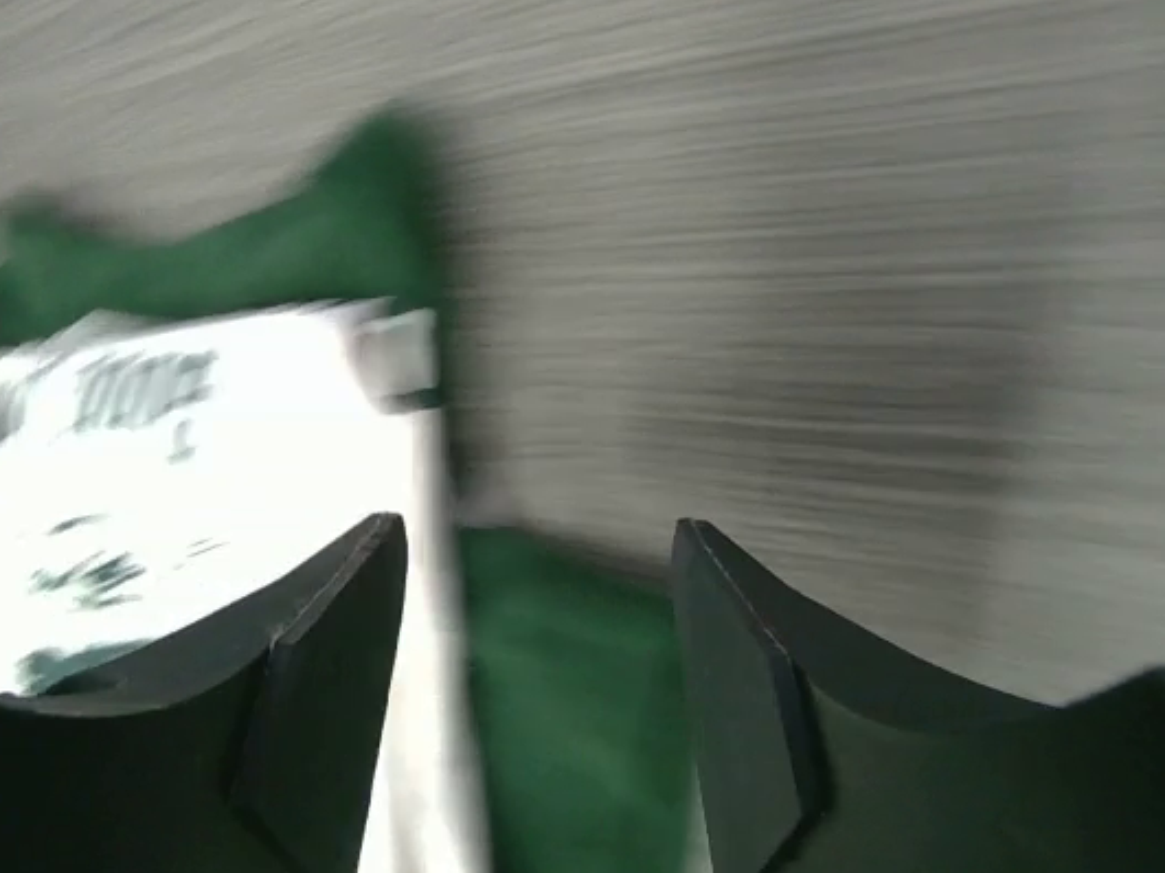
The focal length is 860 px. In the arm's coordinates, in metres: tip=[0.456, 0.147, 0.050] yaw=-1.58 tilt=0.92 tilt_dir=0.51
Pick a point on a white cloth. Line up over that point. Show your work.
White cloth: pixel (183, 461)
Going straight down, the gripper lands at: (620, 512)
Error right in the image ≈ -0.098 m
Error up in the image ≈ 0.006 m
Image right, in the arm's axes = (cos(yaw), sin(yaw)) = (cos(-1.58), sin(-1.58)) = (-0.009, -1.000)
Image up, in the arm's axes = (-sin(yaw), cos(yaw)) = (1.000, -0.009)
Move = error right × image right + error up × image up = -0.098 × (-0.009, -1.000) + 0.006 × (1.000, -0.009) = (0.007, 0.098) m
New position = tip + move = (0.456, 0.147) + (0.007, 0.098) = (0.463, 0.245) m
Length of the move = √(0.007² + 0.098²) = 0.098 m
Already lined up (within 0.02 m)? 0.098 ≥ 0.02, so no
